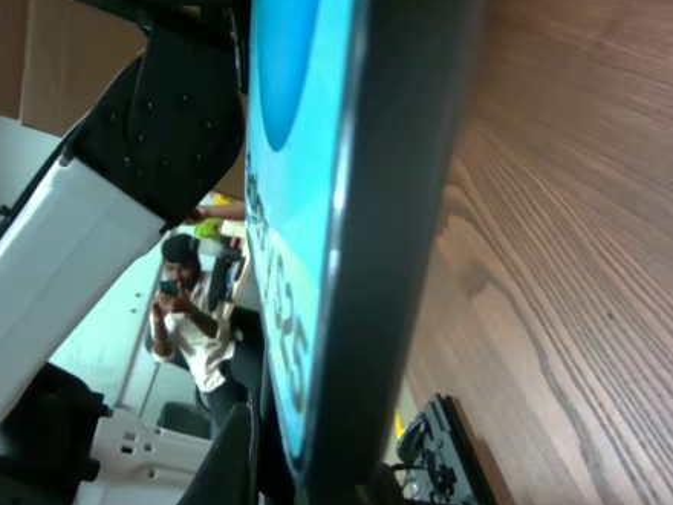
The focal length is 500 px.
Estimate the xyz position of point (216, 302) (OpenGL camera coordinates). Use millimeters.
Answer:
(-611, -252, -2466)

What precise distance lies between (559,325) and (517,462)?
12.9 cm

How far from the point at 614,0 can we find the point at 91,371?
3342 mm

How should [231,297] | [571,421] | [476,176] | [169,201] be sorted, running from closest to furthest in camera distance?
[169,201]
[571,421]
[476,176]
[231,297]

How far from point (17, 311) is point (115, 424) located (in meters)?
0.13

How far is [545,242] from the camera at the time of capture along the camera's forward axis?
1.656 ft

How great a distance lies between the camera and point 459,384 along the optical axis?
0.56m

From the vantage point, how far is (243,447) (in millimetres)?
72

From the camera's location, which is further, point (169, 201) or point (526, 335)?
point (526, 335)

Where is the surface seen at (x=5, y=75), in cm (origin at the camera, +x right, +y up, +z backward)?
(-50.8, 27.2, -69.8)

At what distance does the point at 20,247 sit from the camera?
212 millimetres

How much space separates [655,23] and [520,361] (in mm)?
320

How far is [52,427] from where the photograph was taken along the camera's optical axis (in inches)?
11.50

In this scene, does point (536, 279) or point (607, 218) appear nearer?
point (607, 218)

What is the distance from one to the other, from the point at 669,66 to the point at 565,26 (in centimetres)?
15.8

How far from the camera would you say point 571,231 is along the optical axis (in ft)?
1.57

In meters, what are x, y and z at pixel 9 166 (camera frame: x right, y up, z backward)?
(-1.842, 0.489, -2.582)

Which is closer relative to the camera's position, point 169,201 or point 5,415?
point 169,201

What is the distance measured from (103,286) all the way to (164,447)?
15.9cm

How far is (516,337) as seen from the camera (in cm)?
50.7

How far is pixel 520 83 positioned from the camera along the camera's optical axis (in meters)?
0.60

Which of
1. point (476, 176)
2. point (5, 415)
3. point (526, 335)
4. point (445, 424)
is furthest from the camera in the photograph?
point (476, 176)

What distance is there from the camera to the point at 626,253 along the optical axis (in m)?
0.42
